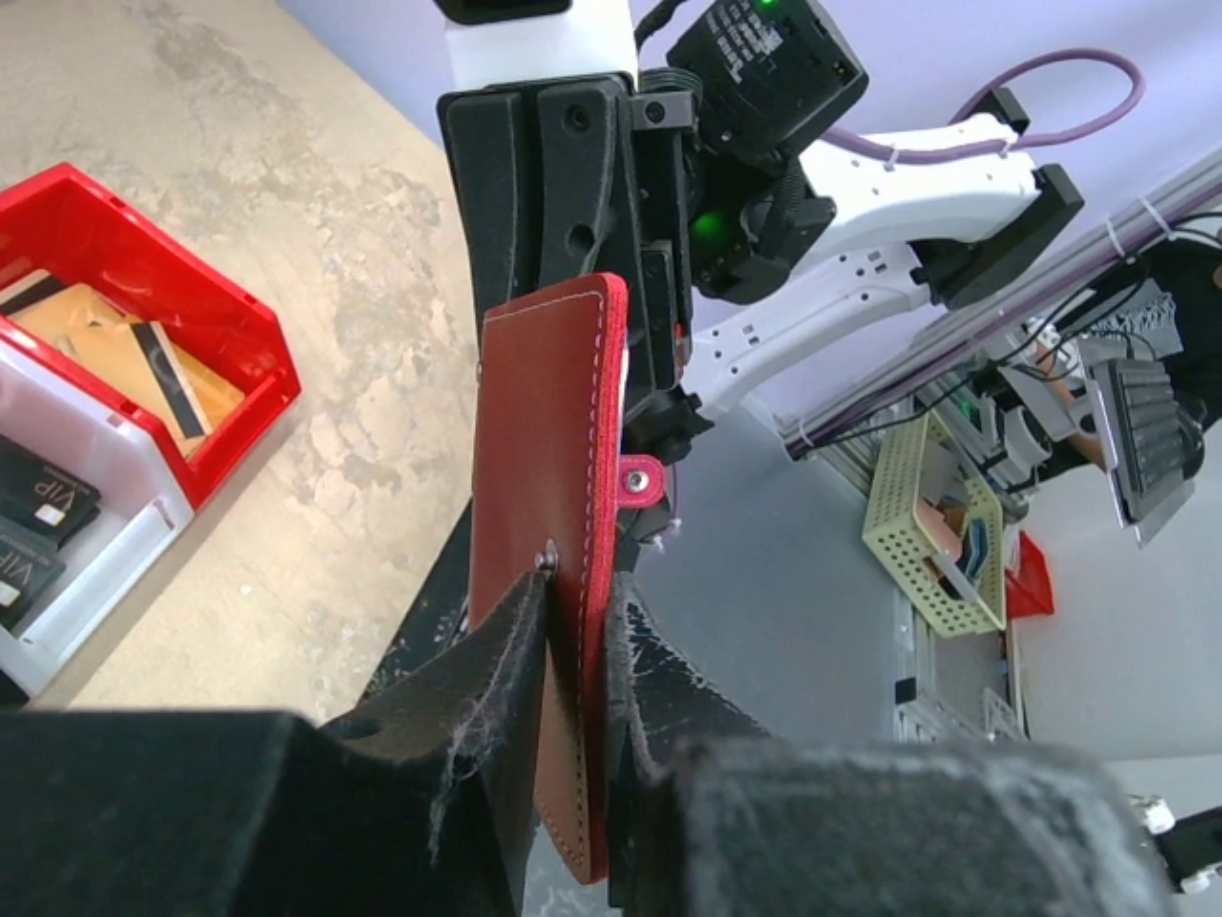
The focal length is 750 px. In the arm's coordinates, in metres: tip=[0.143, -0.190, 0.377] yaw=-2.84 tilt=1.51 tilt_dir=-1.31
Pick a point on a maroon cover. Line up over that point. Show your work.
Maroon cover: pixel (556, 497)
Going straight down, the gripper lands at: (172, 864)
Offset right in the image ≈ -0.012 m, after correcting for the viewing angle (in raw pixels, the point is right of the landing spot)
Offset up in the image ≈ 0.013 m
Image right, in the arm's axes = (cos(yaw), sin(yaw)) = (cos(-2.84), sin(-2.84)) = (-0.955, -0.297)
Image up, in the arm's axes = (-sin(yaw), cos(yaw)) = (0.297, -0.955)
Move = offset right × image right + offset up × image up = -0.012 × (-0.955, -0.297) + 0.013 × (0.297, -0.955) = (0.015, -0.009) m
Goal = tip + move = (0.143, -0.190) + (0.015, -0.009) = (0.158, -0.199) m
Distance to move = √(0.015² + (-0.009)²) = 0.017 m
Lined up before the move (within 0.02 m)? 0.017 < 0.02, so yes
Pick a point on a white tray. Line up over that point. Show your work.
White tray: pixel (105, 545)
Going straight down, the gripper lands at: (172, 864)
Offset right in the image ≈ -0.090 m
Offset up in the image ≈ 0.146 m
Image right, in the arm's axes = (cos(yaw), sin(yaw)) = (cos(-2.84), sin(-2.84)) = (-0.955, -0.297)
Image up, in the arm's axes = (-sin(yaw), cos(yaw)) = (0.297, -0.955)
Move = offset right × image right + offset up × image up = -0.090 × (-0.955, -0.297) + 0.146 × (0.297, -0.955) = (0.129, -0.113) m
Goal = tip + move = (0.143, -0.190) + (0.129, -0.113) = (0.272, -0.303) m
Distance to move = √(0.129² + (-0.113)²) = 0.171 m
Lined up before the move (within 0.02 m)? 0.171 ≥ 0.02, so no
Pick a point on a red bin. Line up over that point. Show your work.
Red bin: pixel (258, 365)
Going straight down, the gripper lands at: (172, 864)
Offset right in the image ≈ -0.055 m, after correcting for the viewing angle (in raw pixels, the point is right of the landing spot)
Offset up in the image ≈ 0.285 m
Image right, in the arm's axes = (cos(yaw), sin(yaw)) = (cos(-2.84), sin(-2.84)) = (-0.955, -0.297)
Image up, in the arm's axes = (-sin(yaw), cos(yaw)) = (0.297, -0.955)
Move = offset right × image right + offset up × image up = -0.055 × (-0.955, -0.297) + 0.285 × (0.297, -0.955) = (0.137, -0.256) m
Goal = tip + move = (0.143, -0.190) + (0.137, -0.256) = (0.280, -0.446) m
Distance to move = √(0.137² + (-0.256)²) = 0.290 m
Lined up before the move (within 0.02 m)? 0.290 ≥ 0.02, so no
